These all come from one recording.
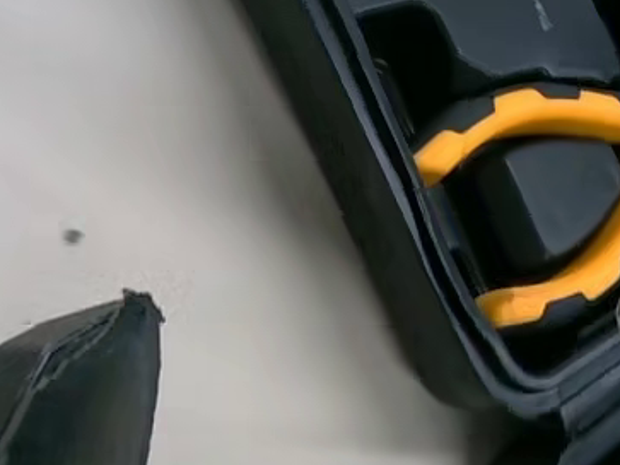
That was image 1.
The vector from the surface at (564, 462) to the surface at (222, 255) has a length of 69 millimetres.
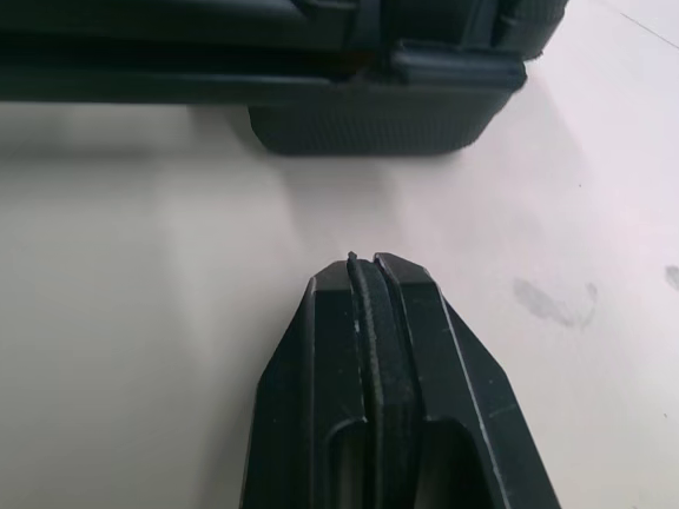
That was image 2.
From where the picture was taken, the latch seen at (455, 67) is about 93 millimetres away.
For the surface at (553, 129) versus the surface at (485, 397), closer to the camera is the surface at (485, 397).
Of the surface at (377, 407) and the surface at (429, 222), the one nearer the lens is the surface at (377, 407).
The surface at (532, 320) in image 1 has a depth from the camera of 117 millimetres.
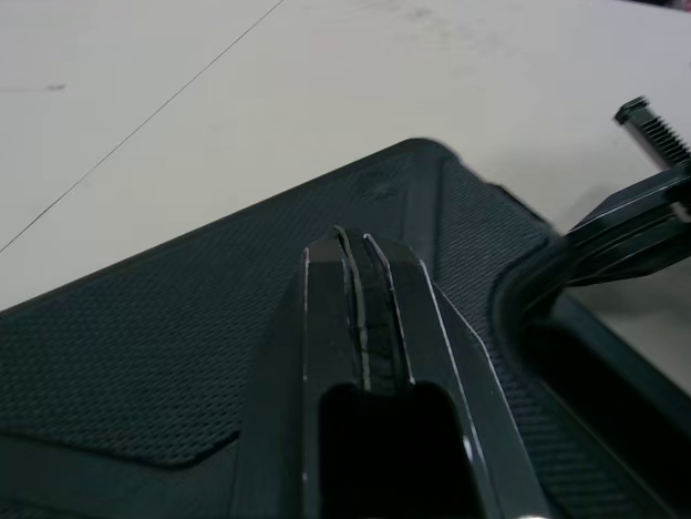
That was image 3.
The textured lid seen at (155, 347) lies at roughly 96 millimetres from the camera.
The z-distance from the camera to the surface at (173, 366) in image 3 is 94 millimetres.
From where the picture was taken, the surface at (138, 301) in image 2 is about 92 millimetres away.
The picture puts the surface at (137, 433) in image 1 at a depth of 87 millimetres.
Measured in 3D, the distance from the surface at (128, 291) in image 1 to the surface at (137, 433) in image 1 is 27 millimetres.
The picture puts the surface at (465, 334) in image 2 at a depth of 69 millimetres.
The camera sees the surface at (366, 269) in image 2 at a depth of 78 millimetres.
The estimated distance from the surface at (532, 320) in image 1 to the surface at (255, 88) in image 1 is 65 millimetres.
